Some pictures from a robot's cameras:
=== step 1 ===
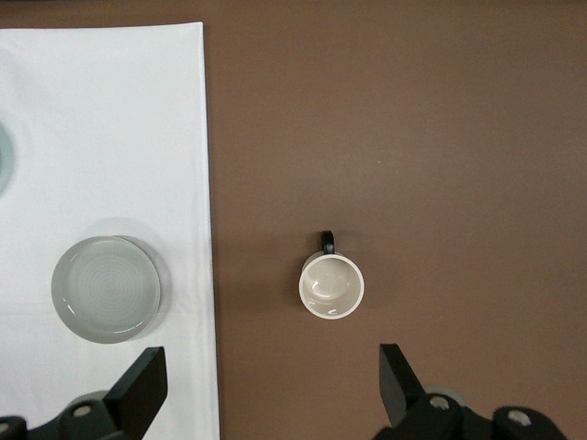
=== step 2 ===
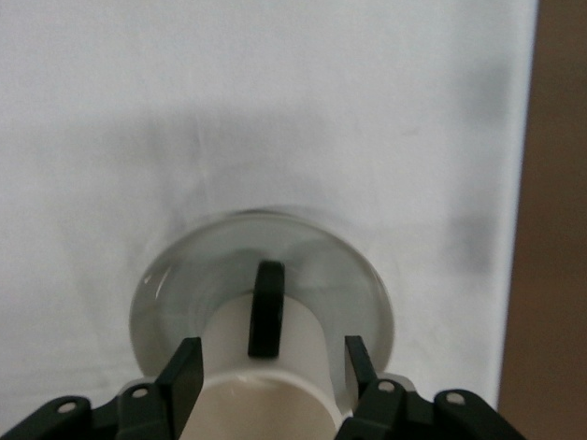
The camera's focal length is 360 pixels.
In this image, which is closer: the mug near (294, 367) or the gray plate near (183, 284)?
The mug
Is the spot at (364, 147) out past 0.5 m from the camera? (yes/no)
No
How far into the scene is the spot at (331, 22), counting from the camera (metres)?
0.203 m
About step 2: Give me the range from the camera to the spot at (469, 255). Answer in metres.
0.247 m
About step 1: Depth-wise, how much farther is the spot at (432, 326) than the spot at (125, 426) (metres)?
0.491 m
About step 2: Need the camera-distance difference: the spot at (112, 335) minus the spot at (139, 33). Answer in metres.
0.064 m
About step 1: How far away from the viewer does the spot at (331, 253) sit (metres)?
0.559 m
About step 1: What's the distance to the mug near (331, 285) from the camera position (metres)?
0.589 m
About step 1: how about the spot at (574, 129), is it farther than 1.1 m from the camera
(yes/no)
No
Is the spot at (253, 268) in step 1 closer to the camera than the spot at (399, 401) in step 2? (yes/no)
No
